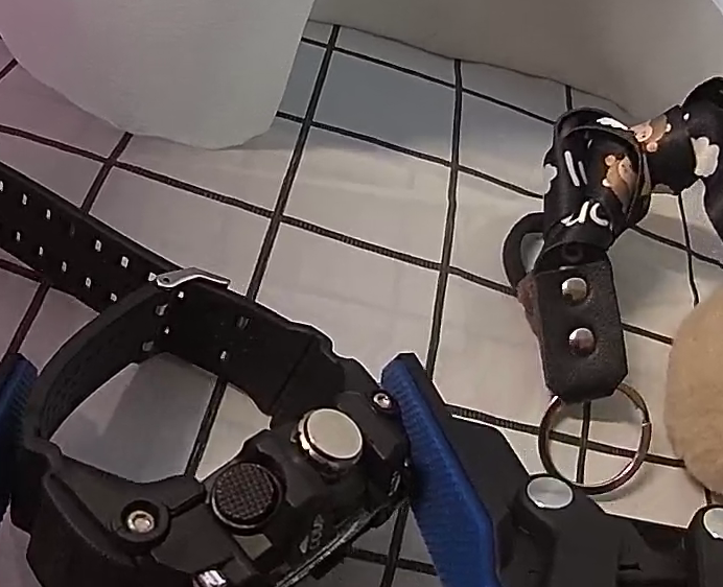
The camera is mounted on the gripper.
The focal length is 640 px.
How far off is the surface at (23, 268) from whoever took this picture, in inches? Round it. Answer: Estimated at 5 inches.
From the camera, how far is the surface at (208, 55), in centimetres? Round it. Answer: The camera is 15 centimetres from the surface at (208, 55).
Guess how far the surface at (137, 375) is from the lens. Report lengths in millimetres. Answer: Somewhere near 135 millimetres.
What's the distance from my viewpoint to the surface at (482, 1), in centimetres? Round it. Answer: Roughly 21 centimetres.
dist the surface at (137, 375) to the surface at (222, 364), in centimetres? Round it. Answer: Estimated: 2 centimetres.
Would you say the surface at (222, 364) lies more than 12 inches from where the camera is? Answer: Nope
